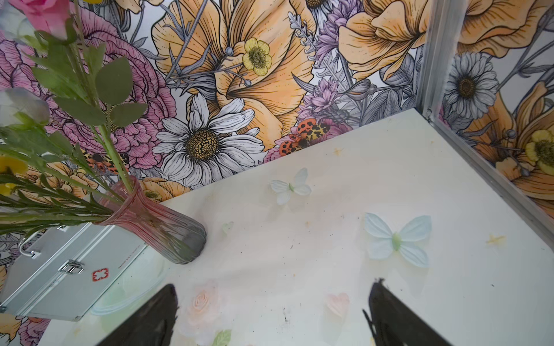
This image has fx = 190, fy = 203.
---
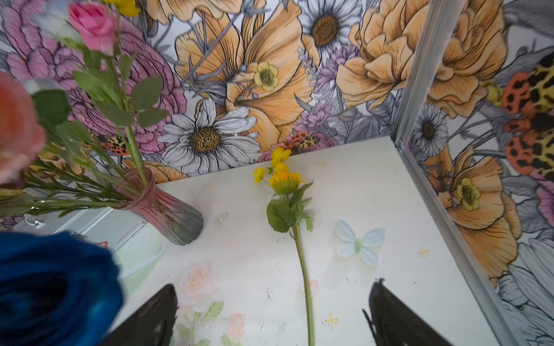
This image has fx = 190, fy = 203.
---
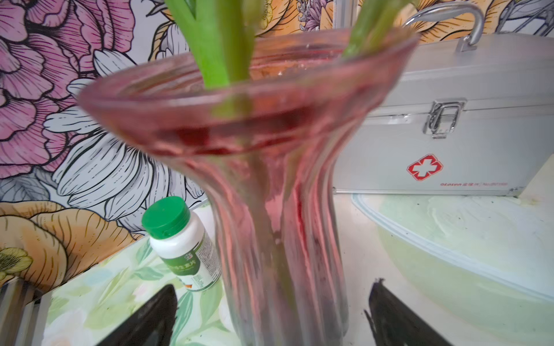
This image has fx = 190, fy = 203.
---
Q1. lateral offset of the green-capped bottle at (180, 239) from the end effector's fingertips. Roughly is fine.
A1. Left: 9 cm

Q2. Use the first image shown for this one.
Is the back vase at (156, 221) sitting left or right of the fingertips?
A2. Left

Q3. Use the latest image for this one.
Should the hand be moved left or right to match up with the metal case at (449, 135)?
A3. Right

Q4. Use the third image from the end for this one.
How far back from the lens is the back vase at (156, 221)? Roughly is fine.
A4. 40 cm

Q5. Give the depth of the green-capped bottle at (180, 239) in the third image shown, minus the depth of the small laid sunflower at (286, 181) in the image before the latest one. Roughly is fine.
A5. -30 cm

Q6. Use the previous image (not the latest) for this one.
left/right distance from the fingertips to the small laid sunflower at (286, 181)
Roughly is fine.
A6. Right: 3 cm

